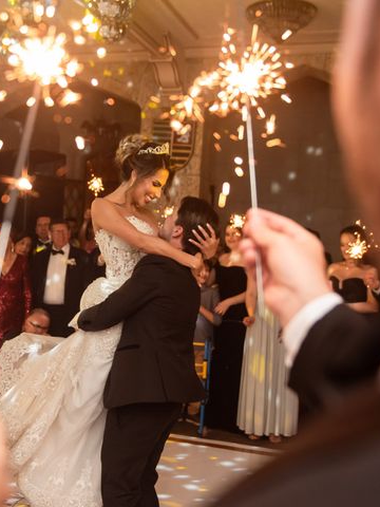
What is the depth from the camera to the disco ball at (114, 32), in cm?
505.9
